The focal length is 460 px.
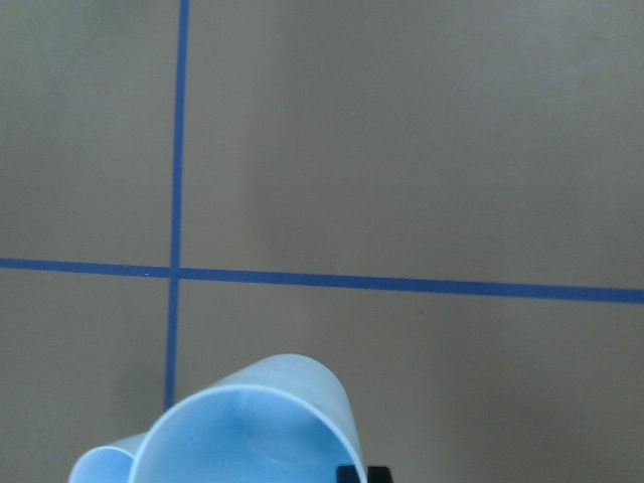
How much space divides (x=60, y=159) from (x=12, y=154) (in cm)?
6.6

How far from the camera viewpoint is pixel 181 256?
0.418 metres

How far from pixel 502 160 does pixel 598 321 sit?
0.131 metres

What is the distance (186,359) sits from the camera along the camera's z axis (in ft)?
1.346

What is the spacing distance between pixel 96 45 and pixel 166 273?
0.242m

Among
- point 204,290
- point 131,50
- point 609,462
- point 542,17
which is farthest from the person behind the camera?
point 131,50

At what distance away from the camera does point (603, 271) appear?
32.2cm

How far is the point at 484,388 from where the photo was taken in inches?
13.37

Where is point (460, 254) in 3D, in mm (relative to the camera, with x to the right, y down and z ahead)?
(104, 11, 350)

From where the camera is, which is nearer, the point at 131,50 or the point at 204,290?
the point at 204,290

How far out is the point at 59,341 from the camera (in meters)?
0.451

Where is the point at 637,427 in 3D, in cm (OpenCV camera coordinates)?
(21.2, 12.6, 31.1)

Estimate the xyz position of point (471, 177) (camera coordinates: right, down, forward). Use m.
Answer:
(0.113, -0.047, 0.351)

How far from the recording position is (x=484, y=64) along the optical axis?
0.353 metres

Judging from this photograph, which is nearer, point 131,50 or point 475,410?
point 475,410

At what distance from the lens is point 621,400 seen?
314 mm

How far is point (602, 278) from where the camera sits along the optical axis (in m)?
0.322

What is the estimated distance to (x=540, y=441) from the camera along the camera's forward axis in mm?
327

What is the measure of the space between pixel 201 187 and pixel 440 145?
0.209 metres

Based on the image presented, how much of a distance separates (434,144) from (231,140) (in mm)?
175

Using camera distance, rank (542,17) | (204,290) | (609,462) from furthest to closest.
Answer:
(204,290)
(542,17)
(609,462)

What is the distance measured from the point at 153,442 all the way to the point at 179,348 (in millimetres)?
249
